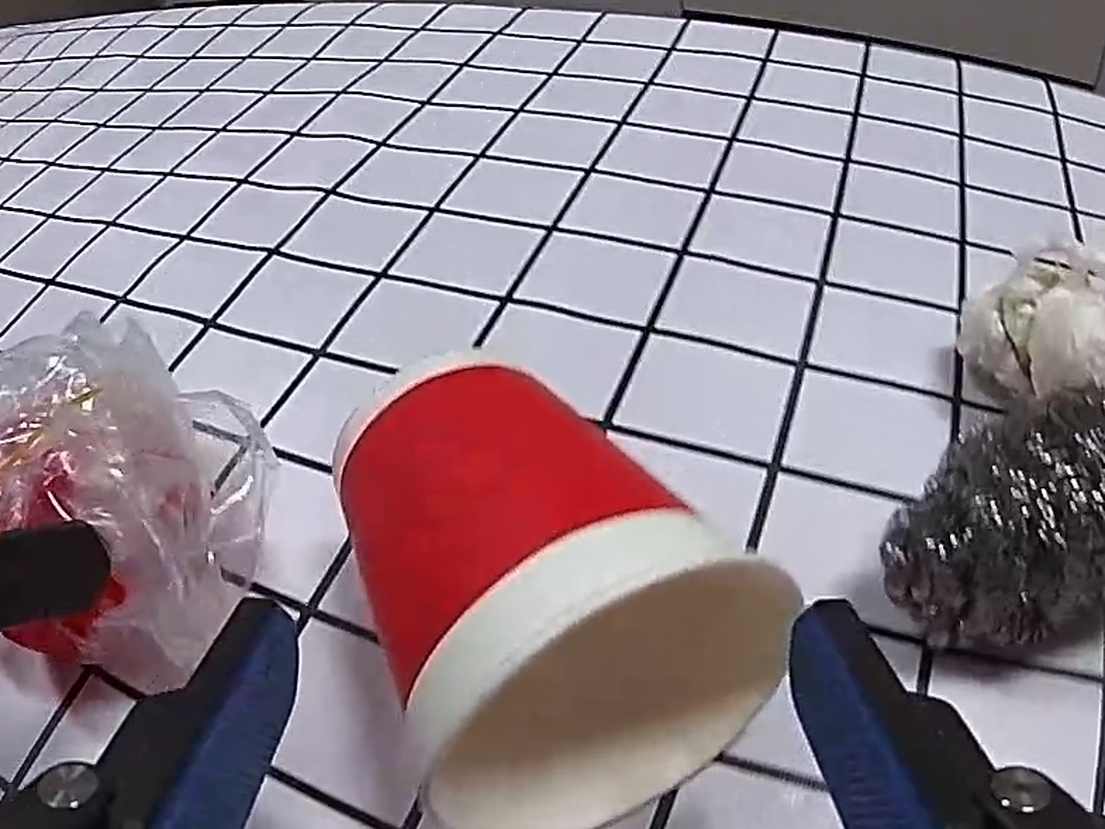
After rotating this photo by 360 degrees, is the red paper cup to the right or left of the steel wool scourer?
left
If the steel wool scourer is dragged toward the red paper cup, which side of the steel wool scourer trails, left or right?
right
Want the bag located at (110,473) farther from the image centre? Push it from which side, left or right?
right
